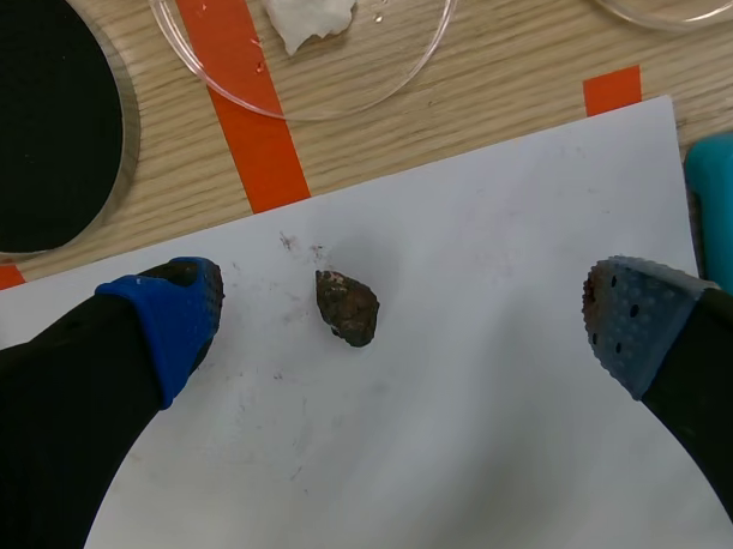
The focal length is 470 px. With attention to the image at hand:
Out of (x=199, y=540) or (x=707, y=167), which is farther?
(x=199, y=540)

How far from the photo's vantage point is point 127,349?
83 millimetres

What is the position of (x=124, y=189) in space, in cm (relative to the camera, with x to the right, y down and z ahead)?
(-7.8, -2.7, 15.2)

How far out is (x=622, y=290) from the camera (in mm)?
96

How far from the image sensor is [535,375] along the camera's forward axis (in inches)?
6.87

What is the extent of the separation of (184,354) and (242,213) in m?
0.068

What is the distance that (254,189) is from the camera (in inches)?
6.08

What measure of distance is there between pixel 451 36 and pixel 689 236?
0.353 ft

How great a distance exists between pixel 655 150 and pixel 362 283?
0.356 feet

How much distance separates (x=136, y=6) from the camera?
14.0 centimetres

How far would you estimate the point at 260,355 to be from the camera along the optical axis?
168 mm

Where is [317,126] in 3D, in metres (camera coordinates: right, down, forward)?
(-0.016, -0.047, 0.151)

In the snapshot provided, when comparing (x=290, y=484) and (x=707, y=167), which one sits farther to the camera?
(x=290, y=484)

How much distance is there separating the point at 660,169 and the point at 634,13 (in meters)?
0.050

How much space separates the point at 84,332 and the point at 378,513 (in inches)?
5.90

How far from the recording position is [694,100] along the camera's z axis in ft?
0.513

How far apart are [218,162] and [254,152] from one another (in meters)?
0.012

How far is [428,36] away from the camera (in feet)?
0.480

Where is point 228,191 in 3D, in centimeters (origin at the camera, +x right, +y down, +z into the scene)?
(-4.5, -2.7, 15.4)

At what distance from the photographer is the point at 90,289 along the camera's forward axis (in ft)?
0.521

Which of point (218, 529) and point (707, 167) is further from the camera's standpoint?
point (218, 529)
